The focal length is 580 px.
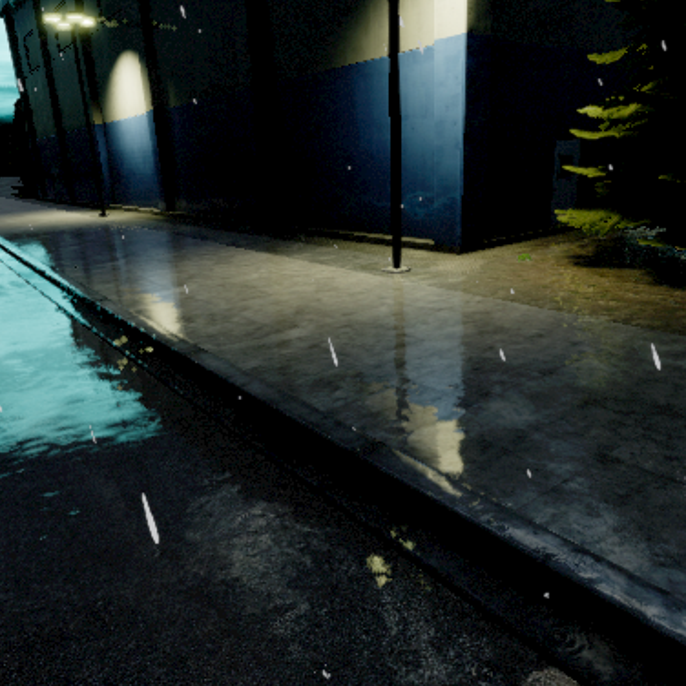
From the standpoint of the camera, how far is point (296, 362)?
7655 mm

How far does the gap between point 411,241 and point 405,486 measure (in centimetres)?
1289

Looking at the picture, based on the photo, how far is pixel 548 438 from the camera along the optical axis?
213 inches

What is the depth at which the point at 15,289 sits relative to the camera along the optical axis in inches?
569

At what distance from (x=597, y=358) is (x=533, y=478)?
3.14 meters

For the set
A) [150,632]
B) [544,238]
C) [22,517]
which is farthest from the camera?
[544,238]

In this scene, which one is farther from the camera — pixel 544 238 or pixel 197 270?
pixel 544 238

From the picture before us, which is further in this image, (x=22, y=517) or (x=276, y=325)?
(x=276, y=325)

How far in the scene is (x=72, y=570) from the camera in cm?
427

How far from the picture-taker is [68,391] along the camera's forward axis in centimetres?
771

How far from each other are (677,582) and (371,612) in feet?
6.17

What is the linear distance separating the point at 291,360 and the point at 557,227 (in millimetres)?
13231

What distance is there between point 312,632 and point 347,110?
687 inches

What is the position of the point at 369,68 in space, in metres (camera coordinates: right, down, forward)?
(0.76, -8.08, 17.35)

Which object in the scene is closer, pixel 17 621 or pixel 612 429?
pixel 17 621

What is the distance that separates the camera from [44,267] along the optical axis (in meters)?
15.7

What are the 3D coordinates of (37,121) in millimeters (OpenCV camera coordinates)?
(-26669, -19288, 50143)

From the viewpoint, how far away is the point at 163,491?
526 cm

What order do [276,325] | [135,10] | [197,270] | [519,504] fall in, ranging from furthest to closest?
[135,10]
[197,270]
[276,325]
[519,504]

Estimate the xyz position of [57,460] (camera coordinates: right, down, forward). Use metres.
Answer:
(-2.95, 1.22, 5.89)

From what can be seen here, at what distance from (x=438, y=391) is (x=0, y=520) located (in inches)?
175

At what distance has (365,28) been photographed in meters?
17.1

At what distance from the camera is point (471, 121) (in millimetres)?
14762
